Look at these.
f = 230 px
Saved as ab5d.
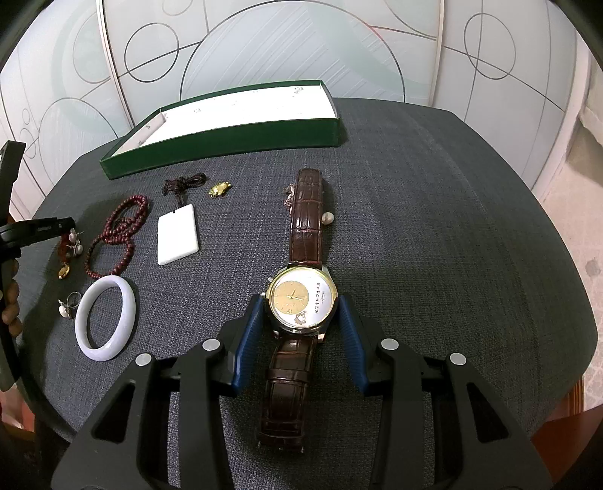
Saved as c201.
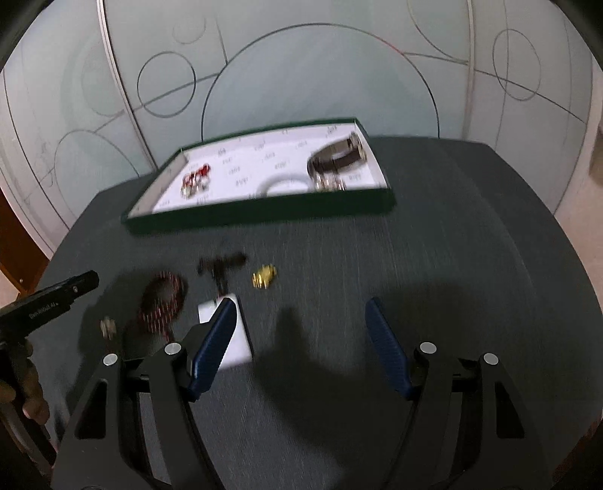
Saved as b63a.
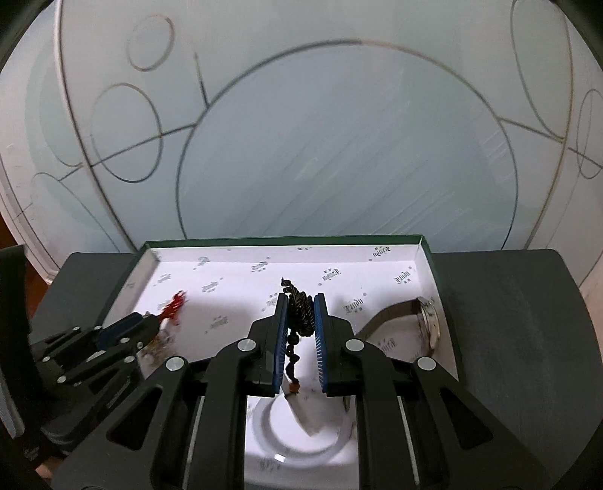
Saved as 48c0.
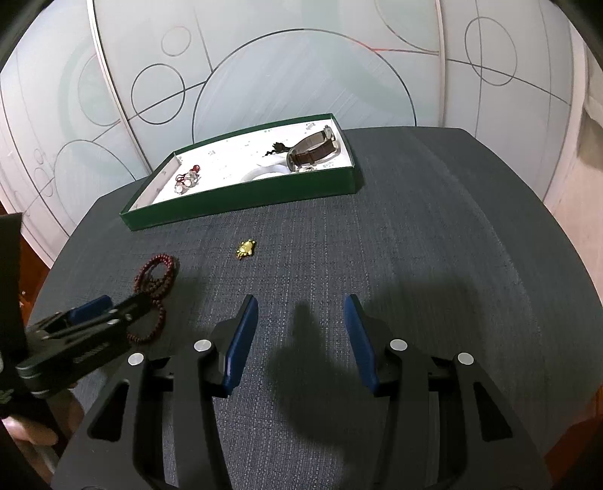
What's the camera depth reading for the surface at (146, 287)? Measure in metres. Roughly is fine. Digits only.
0.21
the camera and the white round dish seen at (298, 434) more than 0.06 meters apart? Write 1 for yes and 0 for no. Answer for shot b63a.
1
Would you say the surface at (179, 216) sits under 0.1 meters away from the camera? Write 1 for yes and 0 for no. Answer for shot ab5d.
0
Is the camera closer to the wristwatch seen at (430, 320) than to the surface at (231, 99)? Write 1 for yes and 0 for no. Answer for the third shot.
1
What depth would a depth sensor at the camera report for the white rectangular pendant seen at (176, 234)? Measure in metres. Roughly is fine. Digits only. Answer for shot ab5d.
0.16
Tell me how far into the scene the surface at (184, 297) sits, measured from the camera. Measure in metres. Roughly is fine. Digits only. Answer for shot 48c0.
0.19
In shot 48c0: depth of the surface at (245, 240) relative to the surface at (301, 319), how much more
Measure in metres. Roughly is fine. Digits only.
0.07
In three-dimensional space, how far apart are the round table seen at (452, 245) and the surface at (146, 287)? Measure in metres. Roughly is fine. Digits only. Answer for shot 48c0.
0.31
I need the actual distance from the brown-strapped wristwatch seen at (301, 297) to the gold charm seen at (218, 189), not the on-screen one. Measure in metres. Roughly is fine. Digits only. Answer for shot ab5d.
0.13
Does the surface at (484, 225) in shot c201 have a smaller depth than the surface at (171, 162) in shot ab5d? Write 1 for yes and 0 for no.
1
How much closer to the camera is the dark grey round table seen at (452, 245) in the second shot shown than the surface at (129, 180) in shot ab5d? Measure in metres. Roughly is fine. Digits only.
0.05
